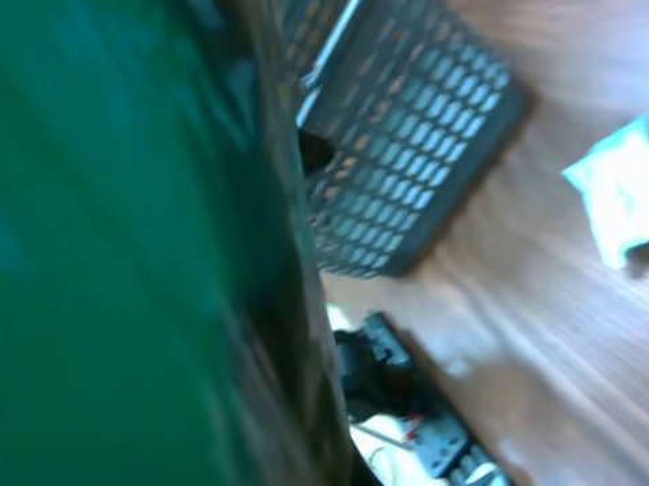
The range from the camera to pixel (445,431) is 19.3 inches.
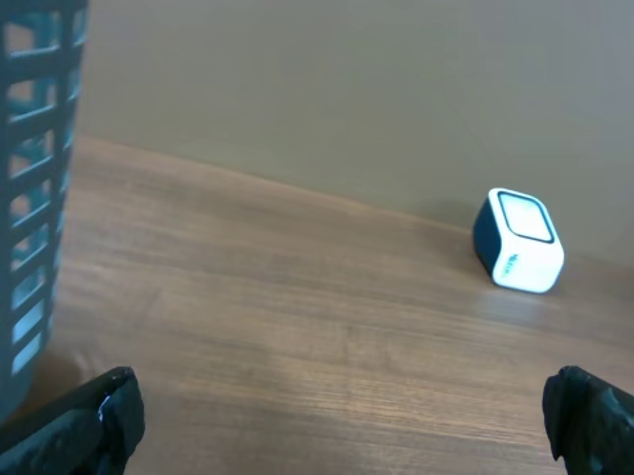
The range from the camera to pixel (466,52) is 20.9 inches.
